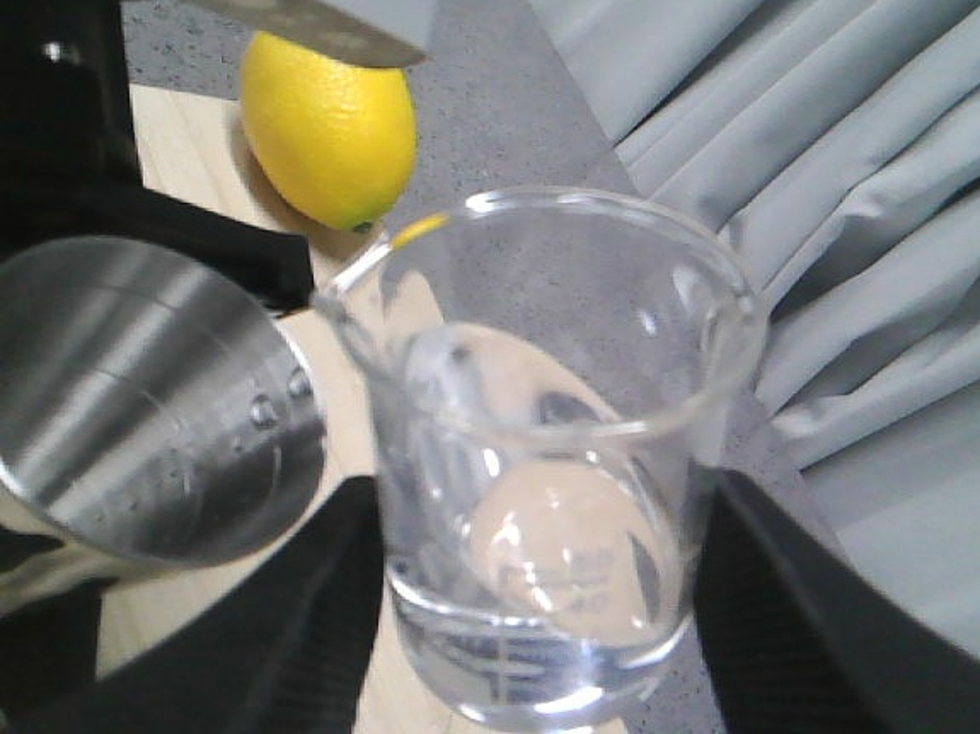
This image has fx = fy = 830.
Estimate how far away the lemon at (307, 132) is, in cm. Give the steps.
Actual size ≈ 6.3 cm
Opposite edges: (241, 114), (413, 162)
Apparent size = √((413 − 241)² + (162 − 114)²) = 179 px
Depth = focal length × actual size ÷ apparent size = 830 × 6.3 ÷ 179 = 29.2 cm
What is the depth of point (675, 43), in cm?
63.8
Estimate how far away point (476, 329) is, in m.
0.113
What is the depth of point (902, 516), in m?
0.578
